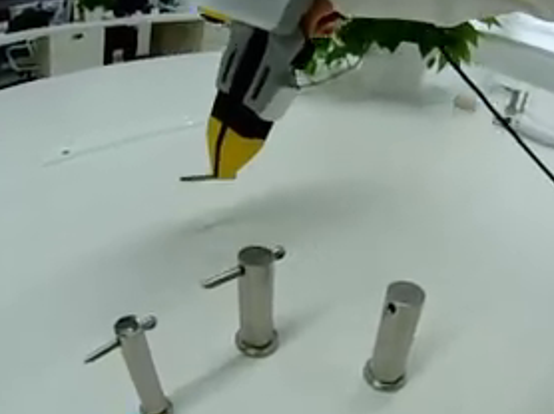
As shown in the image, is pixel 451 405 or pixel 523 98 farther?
pixel 523 98

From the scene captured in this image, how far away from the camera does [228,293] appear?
11.37 inches

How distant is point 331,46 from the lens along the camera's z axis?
808 millimetres

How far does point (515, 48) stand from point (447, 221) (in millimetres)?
2214

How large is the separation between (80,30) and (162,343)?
286.4 centimetres

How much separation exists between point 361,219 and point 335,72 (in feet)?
1.788

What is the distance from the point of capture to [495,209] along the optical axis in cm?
42.7

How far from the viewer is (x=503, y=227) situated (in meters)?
0.393

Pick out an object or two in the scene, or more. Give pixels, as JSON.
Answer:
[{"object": "cable", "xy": [523, 136]}]

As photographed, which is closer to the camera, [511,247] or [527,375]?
[527,375]

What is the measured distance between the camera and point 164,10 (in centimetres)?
338.5

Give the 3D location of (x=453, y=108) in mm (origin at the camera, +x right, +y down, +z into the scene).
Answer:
(382, -228, 863)

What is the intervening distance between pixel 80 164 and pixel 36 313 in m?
0.254

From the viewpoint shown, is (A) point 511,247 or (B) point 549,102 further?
(B) point 549,102

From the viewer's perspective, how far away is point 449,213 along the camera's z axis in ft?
1.350

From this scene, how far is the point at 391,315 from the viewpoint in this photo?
19.5 cm

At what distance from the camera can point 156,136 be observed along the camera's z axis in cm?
55.5

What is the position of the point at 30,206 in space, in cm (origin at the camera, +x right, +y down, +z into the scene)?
(-25.9, -0.7, 38.4)
